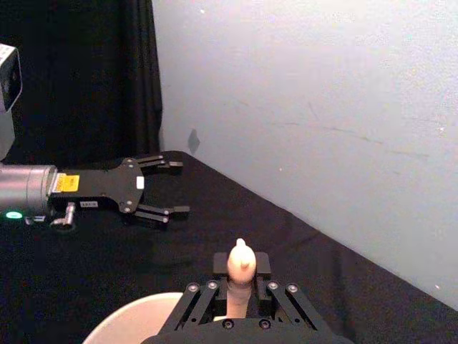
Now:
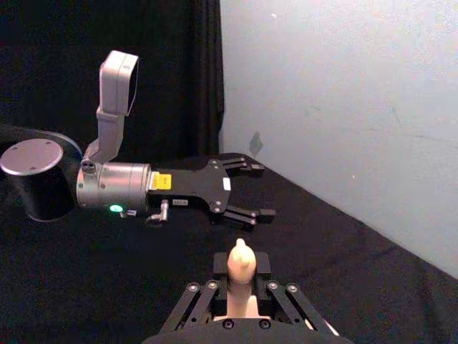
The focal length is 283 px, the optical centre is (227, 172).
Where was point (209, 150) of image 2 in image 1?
[148, 149]
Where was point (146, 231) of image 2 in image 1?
[66, 235]
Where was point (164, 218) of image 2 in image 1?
[69, 221]
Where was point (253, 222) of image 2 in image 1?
[166, 220]
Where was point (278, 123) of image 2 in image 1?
[212, 120]
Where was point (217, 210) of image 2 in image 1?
[127, 210]
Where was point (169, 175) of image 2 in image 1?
[77, 176]
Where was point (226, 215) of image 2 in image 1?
[137, 214]
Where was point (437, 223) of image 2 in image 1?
[350, 209]
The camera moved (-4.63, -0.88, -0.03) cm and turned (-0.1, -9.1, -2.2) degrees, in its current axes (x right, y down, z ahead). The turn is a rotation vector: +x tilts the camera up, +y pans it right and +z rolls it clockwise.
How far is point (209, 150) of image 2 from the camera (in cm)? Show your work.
Match in image 1: (148, 149)
Lens distortion: small
Without the rotation = (148, 149) rotated by (0.1, 9.1, 2.2) degrees = (196, 147)
Disparity in x = 196 - 209 = -13 px
Pixels from centre = 196 - 227 = -31 px
Depth = (focal length * move right - pixels from centre * move ahead) / disparity = (283 * (-4.63) - (-31) * (-0.03)) / (-13) = (-1310.29 - 0.93) / (-13) = -1311.22 / (-13) = 100.9 cm
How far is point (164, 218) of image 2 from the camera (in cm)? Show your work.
Match in image 1: (69, 221)
Lens distortion: small
Without the rotation = (69, 221) rotated by (0.1, 9.1, 2.2) degrees = (122, 212)
Disparity in x = 122 - 164 = -42 px
Pixels from centre = 122 - 227 = -105 px
Depth = (focal length * move right - pixels from centre * move ahead) / disparity = (283 * (-4.63) - (-105) * (-0.03)) / (-42) = (-1310.29 - 3.15) / (-42) = -1313.44 / (-42) = 31.3 cm
